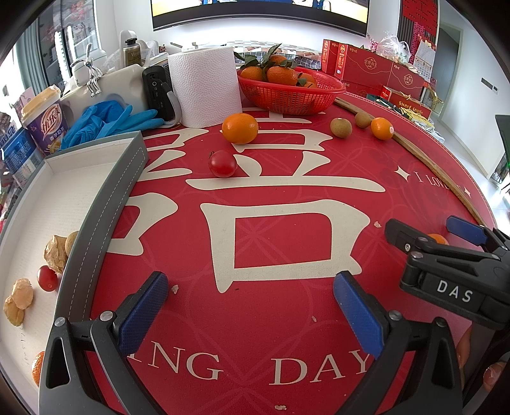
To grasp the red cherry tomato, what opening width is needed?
2.2 centimeters.
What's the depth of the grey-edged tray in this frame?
11.9 centimeters.
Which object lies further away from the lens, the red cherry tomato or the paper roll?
The paper roll.
